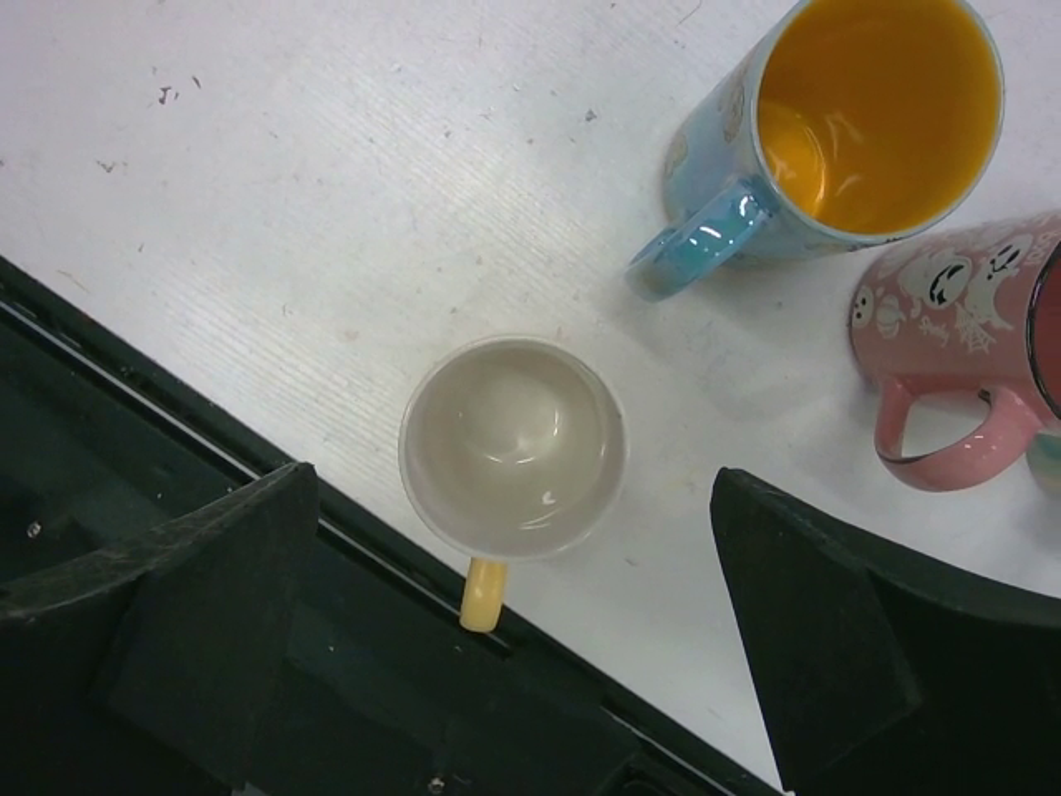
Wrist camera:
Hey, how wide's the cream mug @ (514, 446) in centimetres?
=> Around 8.0 cm
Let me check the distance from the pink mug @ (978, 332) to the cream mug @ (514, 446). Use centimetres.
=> Around 20.0 cm
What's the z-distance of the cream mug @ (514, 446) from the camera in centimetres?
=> Around 32.7 cm
